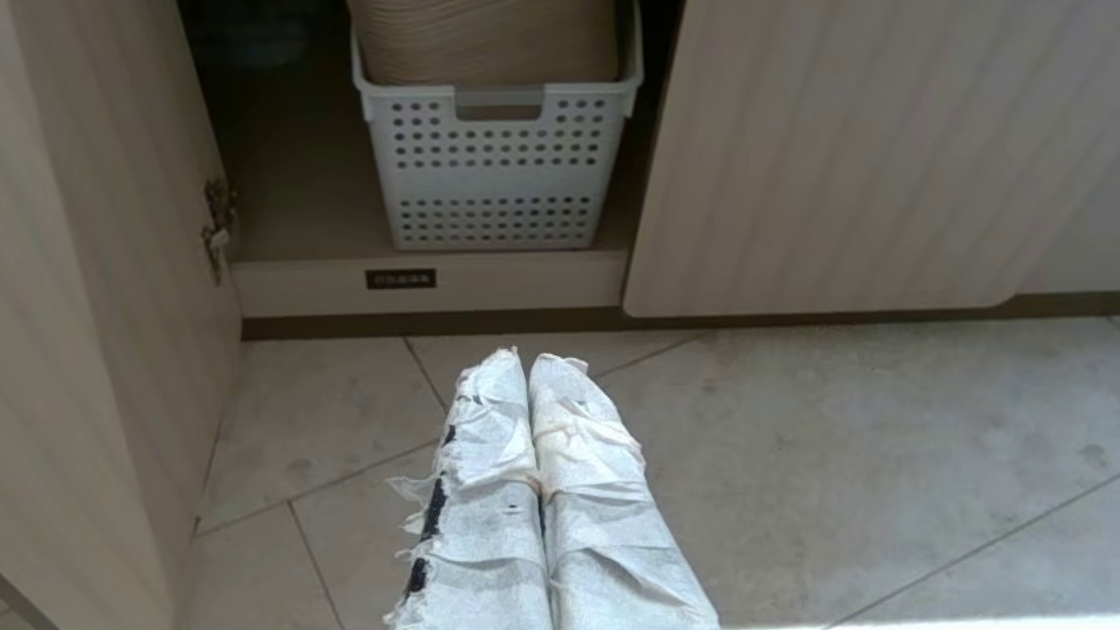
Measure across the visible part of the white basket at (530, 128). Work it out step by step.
True size: about 24.2 cm
Opposite edges: (376, 158), (631, 109)
Size in the image = sqrt((631 - 376)^2 + (158 - 109)^2) = 260 px
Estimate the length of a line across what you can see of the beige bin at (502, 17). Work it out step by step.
True size: about 23.4 cm
Opposite edges: (353, 17), (613, 17)
Size in the image = 613 - 353 = 260 px
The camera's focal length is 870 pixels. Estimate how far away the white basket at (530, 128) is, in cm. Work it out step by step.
Depth = focal length * true size / size in the image = 870 * 24.2 / 260 = 81.0 cm
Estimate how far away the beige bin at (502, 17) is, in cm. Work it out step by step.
Depth = focal length * true size / size in the image = 870 * 23.4 / 260 = 78.3 cm
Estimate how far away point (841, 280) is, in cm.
87.1
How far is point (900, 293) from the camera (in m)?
0.89
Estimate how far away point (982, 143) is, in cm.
73.7
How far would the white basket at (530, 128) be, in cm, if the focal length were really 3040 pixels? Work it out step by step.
Depth = focal length * true size / size in the image = 3040 * 24.2 / 260 = 283.0 cm
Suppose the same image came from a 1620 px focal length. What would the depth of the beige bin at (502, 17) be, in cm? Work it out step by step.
Depth = focal length * true size / size in the image = 1620 * 23.4 / 260 = 145.8 cm
